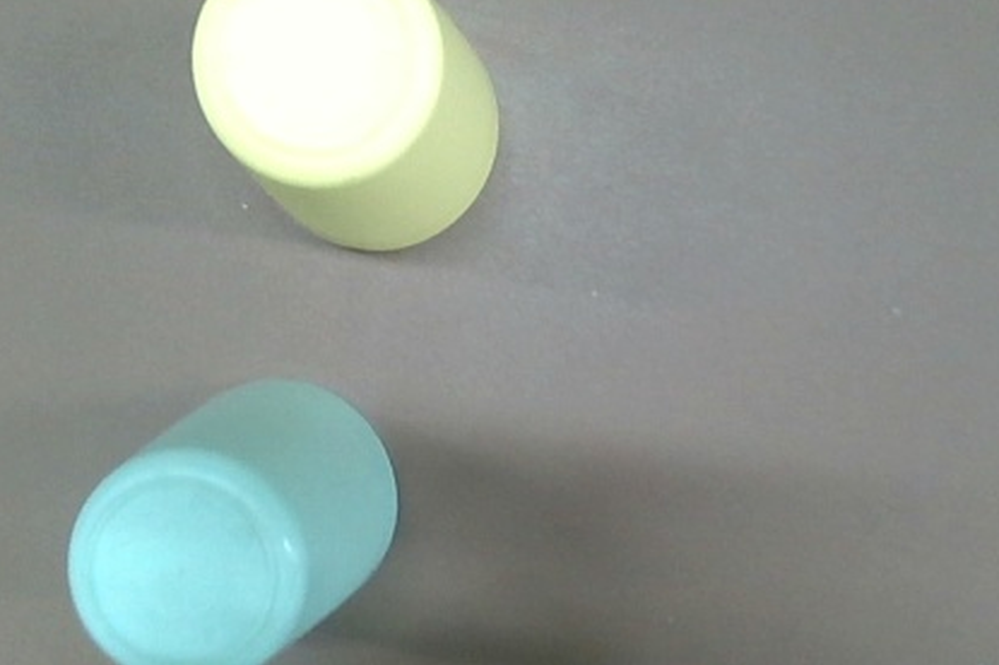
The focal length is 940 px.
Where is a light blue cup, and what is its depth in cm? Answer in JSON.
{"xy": [251, 516], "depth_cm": 20.5}
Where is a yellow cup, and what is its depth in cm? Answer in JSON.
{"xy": [340, 83], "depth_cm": 20.2}
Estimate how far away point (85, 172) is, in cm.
28.6
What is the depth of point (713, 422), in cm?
28.8
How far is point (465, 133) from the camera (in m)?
0.24
